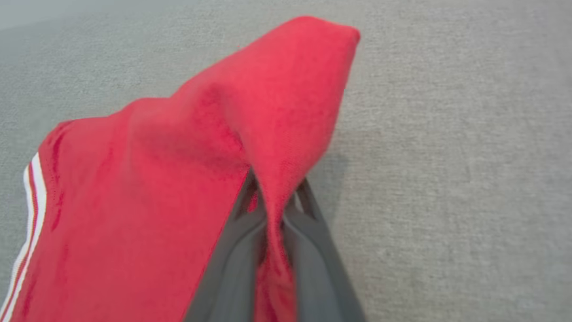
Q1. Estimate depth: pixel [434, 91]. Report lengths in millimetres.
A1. It's 193 millimetres away.

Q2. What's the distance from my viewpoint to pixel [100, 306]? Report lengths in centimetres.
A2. Estimated at 15 centimetres.

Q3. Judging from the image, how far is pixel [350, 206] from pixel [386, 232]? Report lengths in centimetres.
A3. 2 centimetres or so.

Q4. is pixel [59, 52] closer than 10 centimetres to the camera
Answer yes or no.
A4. no

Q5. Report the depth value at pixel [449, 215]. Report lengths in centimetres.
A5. Looks like 16 centimetres.

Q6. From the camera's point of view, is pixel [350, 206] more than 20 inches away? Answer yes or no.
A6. no

